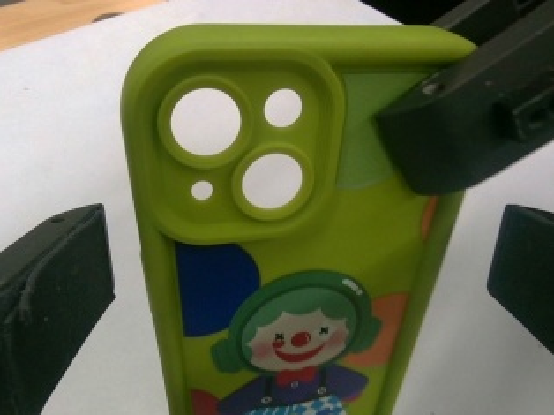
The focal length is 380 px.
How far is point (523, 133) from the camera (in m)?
0.072
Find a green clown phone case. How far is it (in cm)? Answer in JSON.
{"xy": [293, 241], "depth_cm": 9.1}
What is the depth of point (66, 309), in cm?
7.2
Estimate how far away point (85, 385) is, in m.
0.175
